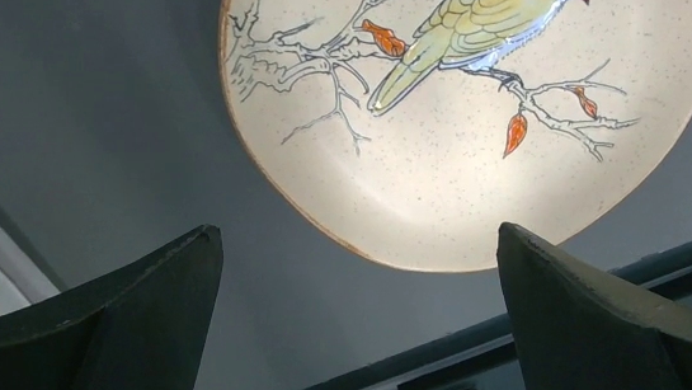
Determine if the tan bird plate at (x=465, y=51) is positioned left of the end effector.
no
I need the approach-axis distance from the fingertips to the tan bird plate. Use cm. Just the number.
9.6
